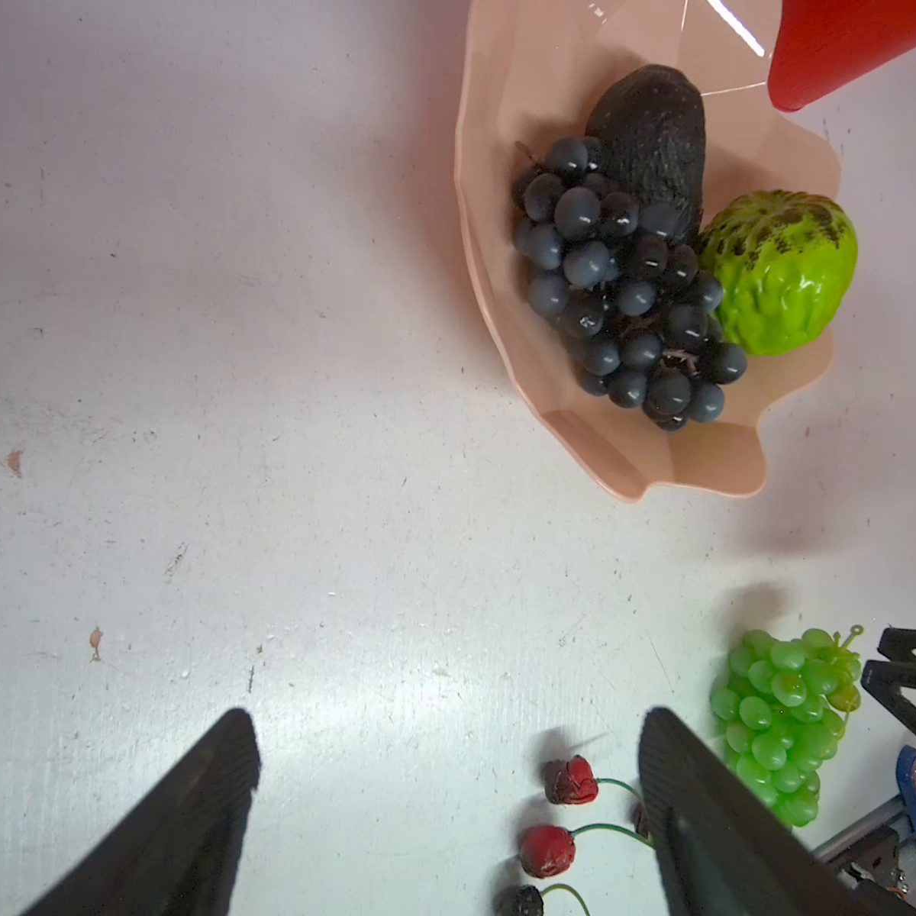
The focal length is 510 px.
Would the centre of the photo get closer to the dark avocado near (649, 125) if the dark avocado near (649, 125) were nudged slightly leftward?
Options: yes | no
yes
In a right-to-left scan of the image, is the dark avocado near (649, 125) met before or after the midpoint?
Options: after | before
before
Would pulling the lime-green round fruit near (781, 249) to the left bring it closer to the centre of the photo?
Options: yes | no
yes
